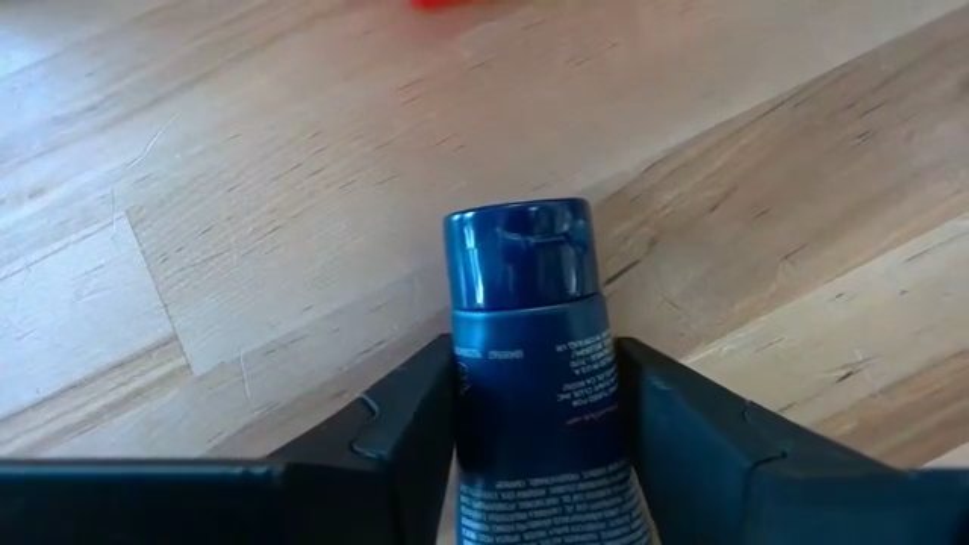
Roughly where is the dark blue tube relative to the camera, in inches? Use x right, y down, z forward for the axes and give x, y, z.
(0.4, 1.5, 3.4)
